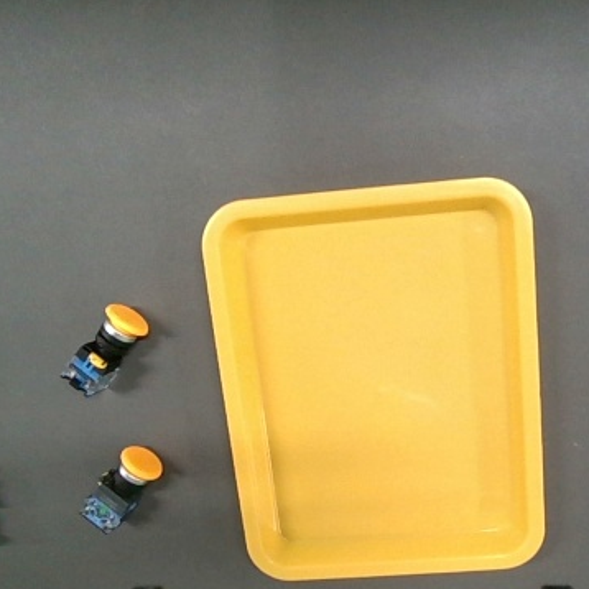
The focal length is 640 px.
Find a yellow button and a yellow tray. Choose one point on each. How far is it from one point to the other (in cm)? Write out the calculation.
Yellow button: at (139, 459), depth: about 57.4 cm
Yellow tray: at (372, 308), depth: about 54.6 cm
Offset across the image: about 25.0 cm
Depth offset = 57.4 - 54.6 = 2.8 cm
Total distance = sqrt(offset across the image^2 + depth offset^2) = sqrt(25.0^2 + 2.8^2) = 25.2 cm
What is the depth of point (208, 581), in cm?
61.7
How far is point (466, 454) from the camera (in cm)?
57.0
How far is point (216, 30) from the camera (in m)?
0.507
